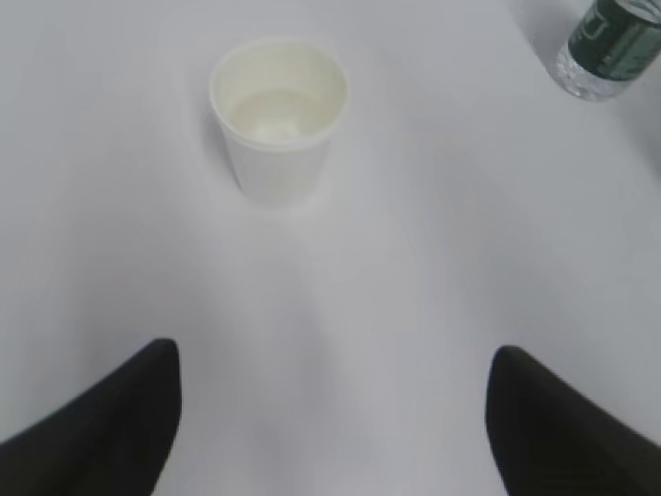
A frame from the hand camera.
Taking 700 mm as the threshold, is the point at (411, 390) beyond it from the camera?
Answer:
No.
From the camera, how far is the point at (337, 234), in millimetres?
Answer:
319
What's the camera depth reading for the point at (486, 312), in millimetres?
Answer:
306
